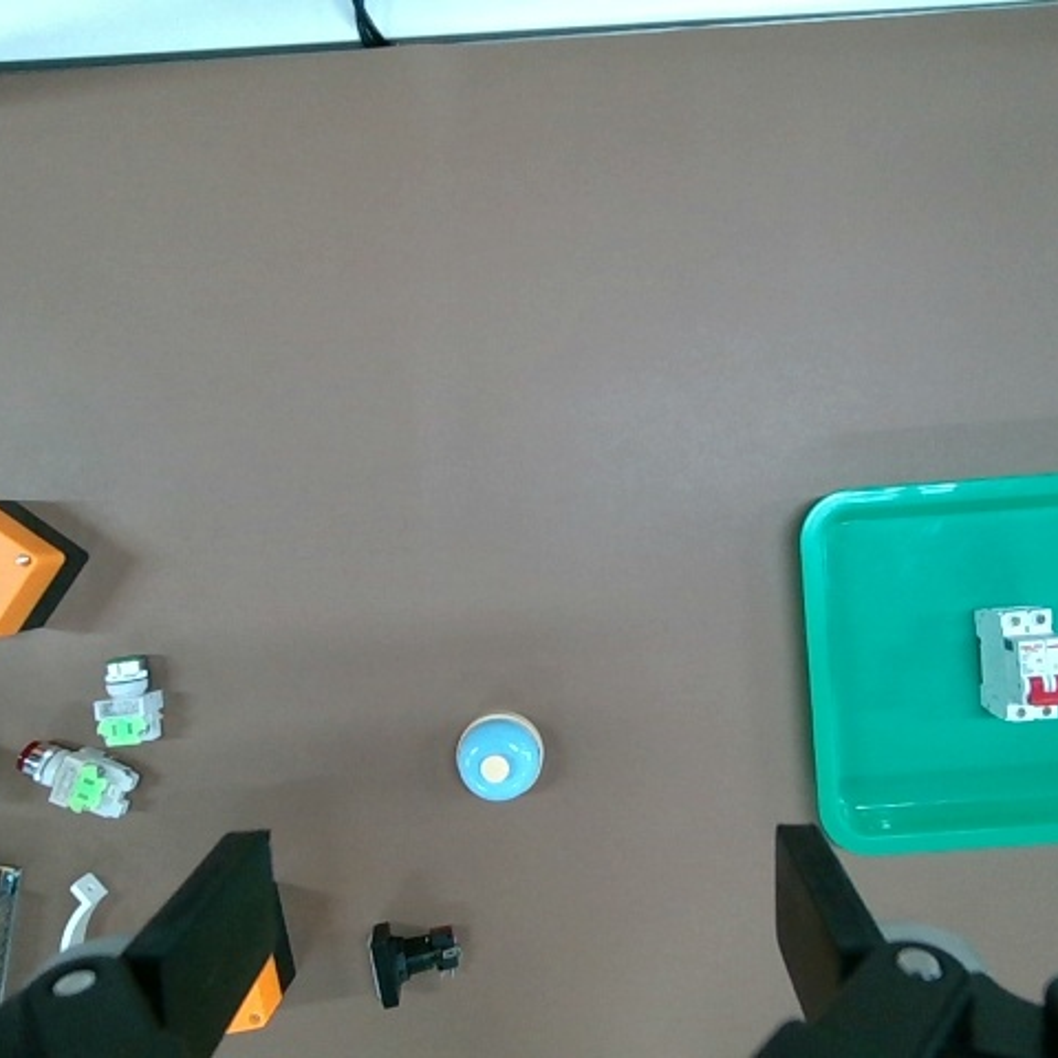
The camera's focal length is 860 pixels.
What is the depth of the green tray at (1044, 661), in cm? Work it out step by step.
Physical size ≈ 26.3 cm
Edge pixels: (1032, 477), (1056, 840)
Apparent size = √((1056 - 1032)² + (840 - 477)²) = 364 px
Depth = focal length × physical size / apparent size = 860 × 26.3 / 364 = 62.1 cm
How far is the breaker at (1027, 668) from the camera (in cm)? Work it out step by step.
Physical size ≈ 7.6 cm
Edge pixels: (1023, 608), (1032, 720)
Apparent size = √((1032 - 1023)² + (720 - 608)²) = 112 px
Depth = focal length × physical size / apparent size = 860 × 7.6 / 112 = 58.4 cm
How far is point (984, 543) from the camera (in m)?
0.631
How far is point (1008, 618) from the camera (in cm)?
59.1
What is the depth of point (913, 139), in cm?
62.6
